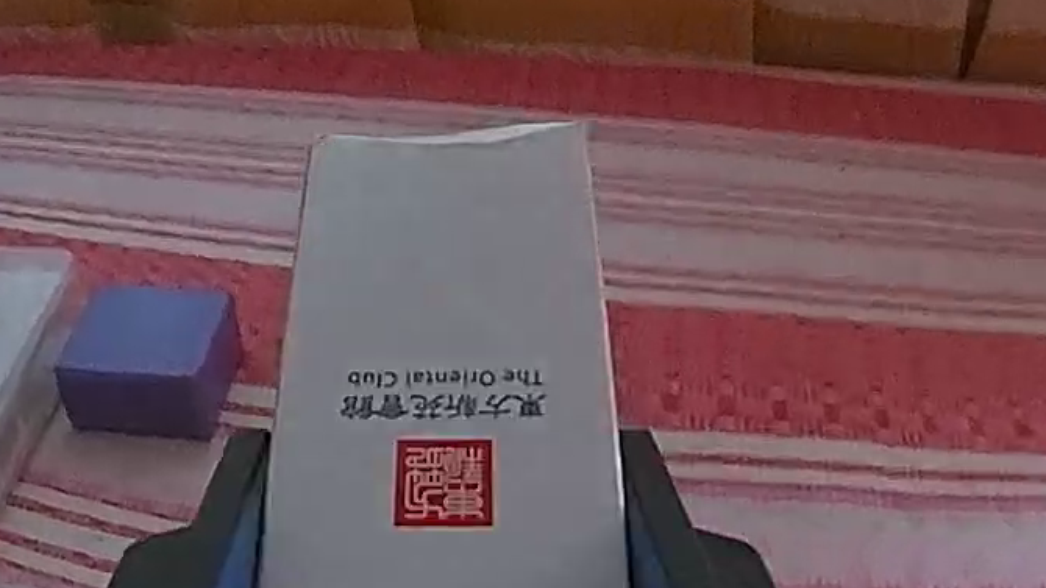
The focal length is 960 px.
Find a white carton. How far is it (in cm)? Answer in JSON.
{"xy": [444, 468], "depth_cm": 10.4}
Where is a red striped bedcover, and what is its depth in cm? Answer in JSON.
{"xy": [1034, 384], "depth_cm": 22.6}
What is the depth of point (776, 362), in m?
0.241
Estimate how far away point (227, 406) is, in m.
0.234
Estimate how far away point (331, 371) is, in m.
0.114
